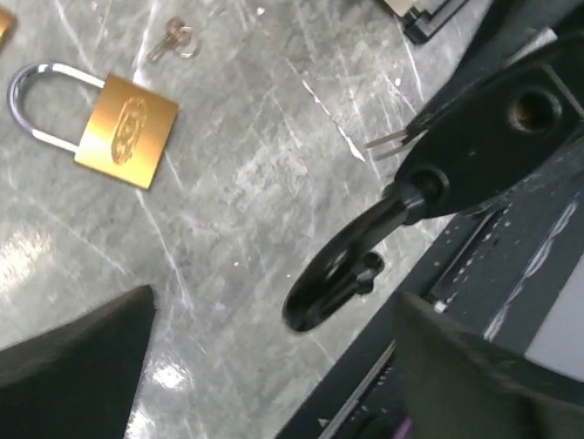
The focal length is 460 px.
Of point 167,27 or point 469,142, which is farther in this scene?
point 167,27

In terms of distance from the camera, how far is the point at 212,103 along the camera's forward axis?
35.8 cm

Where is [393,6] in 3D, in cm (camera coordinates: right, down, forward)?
(9.2, -19.2, 42.5)

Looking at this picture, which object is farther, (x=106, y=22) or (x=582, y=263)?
(x=582, y=263)

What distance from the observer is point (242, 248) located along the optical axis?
35.1cm

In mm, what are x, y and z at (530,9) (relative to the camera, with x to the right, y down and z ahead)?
(67, -58, 131)

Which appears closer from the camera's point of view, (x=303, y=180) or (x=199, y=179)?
(x=199, y=179)

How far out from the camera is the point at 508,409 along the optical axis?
0.071m

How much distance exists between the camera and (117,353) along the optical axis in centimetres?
11.9

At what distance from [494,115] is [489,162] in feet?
0.038

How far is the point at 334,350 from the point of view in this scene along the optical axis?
1.225 feet

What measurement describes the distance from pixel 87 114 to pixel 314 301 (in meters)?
0.267

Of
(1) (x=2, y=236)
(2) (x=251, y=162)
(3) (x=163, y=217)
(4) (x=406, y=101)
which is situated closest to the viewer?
(1) (x=2, y=236)

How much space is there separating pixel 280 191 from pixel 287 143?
0.041 metres

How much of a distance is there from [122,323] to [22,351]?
33 millimetres

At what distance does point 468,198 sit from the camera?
0.398 feet

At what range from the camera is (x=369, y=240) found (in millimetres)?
112

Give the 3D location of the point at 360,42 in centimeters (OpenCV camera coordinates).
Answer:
(6.2, -16.0, 42.6)

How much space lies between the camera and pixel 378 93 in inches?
16.81

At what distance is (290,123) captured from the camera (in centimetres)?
38.4

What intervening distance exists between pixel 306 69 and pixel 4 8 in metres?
0.221

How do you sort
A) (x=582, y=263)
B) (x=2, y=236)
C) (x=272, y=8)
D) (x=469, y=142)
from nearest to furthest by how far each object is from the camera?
(x=469, y=142)
(x=2, y=236)
(x=272, y=8)
(x=582, y=263)

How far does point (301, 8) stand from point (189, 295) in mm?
260
